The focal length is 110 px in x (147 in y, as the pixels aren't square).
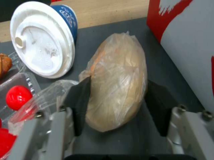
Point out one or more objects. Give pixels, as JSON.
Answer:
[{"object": "crumpled clear plastic cup", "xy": [42, 100]}]

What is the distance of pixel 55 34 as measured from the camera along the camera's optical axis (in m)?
0.147

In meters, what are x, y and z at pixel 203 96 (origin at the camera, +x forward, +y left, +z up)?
(0.119, -0.107, -0.014)

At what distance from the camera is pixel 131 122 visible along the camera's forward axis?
0.133m

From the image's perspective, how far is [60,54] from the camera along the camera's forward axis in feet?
0.519

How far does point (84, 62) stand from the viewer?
0.208 m

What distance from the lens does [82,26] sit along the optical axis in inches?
11.84

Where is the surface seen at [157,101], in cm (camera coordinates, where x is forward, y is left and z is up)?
(9.4, -4.4, -1.4)

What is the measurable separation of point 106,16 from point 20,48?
23.3cm

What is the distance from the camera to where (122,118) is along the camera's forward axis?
0.101 metres

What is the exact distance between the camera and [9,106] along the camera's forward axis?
5.64 inches

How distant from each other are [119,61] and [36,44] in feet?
0.408

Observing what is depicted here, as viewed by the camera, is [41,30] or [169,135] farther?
[41,30]

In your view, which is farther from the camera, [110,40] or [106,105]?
[110,40]

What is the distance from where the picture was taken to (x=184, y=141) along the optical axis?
0.234 feet

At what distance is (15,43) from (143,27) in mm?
245

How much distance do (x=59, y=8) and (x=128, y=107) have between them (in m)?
0.193

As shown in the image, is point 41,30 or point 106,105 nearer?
point 106,105
